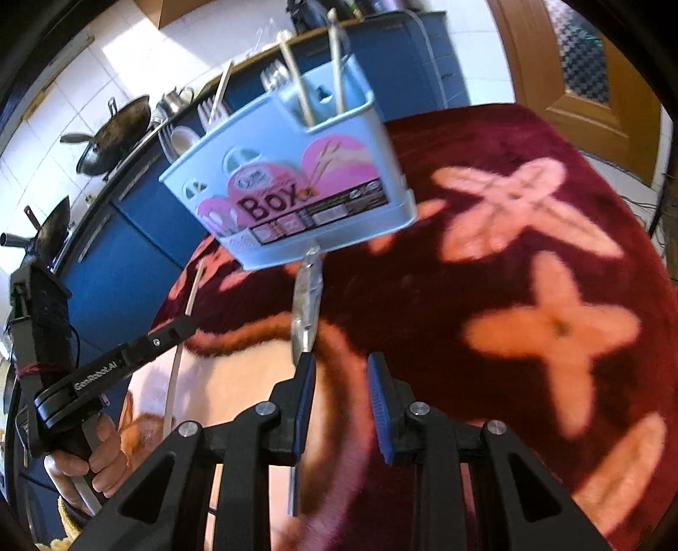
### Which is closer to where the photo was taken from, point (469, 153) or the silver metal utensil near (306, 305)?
the silver metal utensil near (306, 305)

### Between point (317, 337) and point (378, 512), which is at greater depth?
point (317, 337)

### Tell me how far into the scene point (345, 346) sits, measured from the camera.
159 millimeters

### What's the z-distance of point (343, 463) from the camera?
117 millimeters

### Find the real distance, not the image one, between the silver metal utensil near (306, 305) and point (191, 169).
146 millimeters

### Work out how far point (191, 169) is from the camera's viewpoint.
167 millimeters

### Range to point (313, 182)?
175 millimeters

